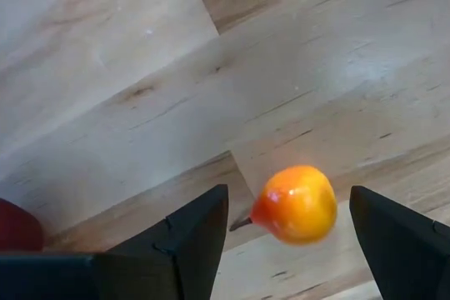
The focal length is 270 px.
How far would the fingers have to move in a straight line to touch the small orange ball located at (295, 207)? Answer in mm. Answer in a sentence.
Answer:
From the end effector fingertips to the small orange ball located at (295, 207) it is 7 millimeters.
